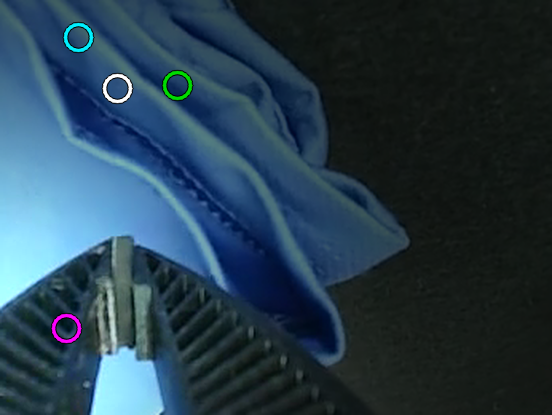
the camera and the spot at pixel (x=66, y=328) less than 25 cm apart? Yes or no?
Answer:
yes
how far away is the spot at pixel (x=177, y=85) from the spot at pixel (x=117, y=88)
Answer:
The 3D distance between the spot at pixel (x=117, y=88) and the spot at pixel (x=177, y=85) comes to 1.1 cm.
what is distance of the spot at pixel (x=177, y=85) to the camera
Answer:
The range from the camera to the spot at pixel (x=177, y=85) is 12.9 cm.
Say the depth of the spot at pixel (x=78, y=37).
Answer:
The spot at pixel (x=78, y=37) sits 12.2 cm from the camera.
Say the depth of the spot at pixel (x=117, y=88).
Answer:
The spot at pixel (x=117, y=88) sits 12.8 cm from the camera.
